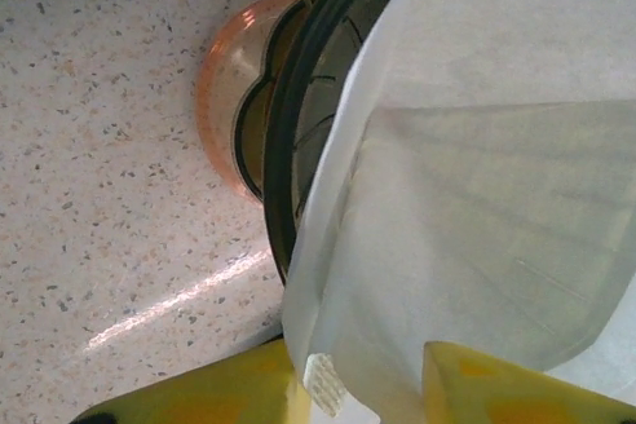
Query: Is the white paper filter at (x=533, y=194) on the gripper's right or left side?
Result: right
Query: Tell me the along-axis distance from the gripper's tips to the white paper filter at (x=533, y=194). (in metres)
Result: 0.053
